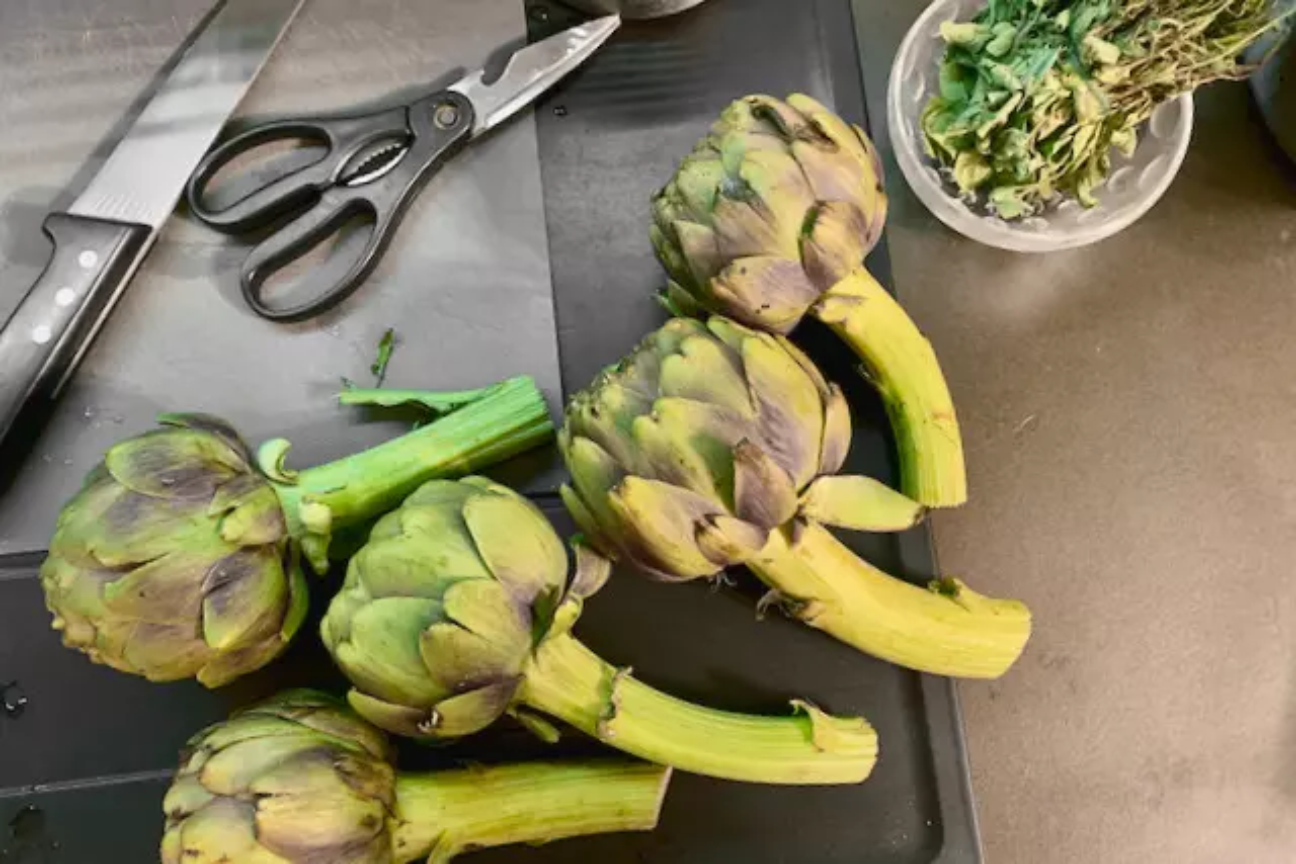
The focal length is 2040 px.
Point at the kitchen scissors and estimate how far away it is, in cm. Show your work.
Position in the image: (369, 170)
Endpoints: (239, 276), (616, 17)
Size in the image = sqrt((616 - 239)^2 + (276 - 17)^2) = 457 px
Real size: about 20.2 cm
Depth = focal length * real size / size in the image = 2040 * 20.2 / 457 = 90.2 cm
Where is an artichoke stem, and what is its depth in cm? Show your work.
Position in the image: (693, 723)
Endpoints: (523, 682), (871, 767)
Size in the image = sqrt((871 - 523)^2 + (767 - 682)^2) = 358 px
Real size: about 14.4 cm
Depth = focal length * real size / size in the image = 2040 * 14.4 / 358 = 82.1 cm
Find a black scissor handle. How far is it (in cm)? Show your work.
Position in the image: (359, 201)
Endpoints: (256, 312), (470, 104)
Size in the image = sqrt((470 - 256)^2 + (312 - 104)^2) = 298 px
Real size: about 13.2 cm
Depth = focal length * real size / size in the image = 2040 * 13.2 / 298 = 90.4 cm
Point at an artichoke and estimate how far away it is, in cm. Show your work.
Position in the image: (521, 656)
Endpoints: (347, 571), (853, 782)
Size in the image = sqrt((853 - 347)^2 + (782 - 571)^2) = 548 px
Real size: about 20.8 cm
Depth = focal length * real size / size in the image = 2040 * 20.8 / 548 = 77.4 cm
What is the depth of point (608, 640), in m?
0.89
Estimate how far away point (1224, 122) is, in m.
0.98
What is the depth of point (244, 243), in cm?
91.1
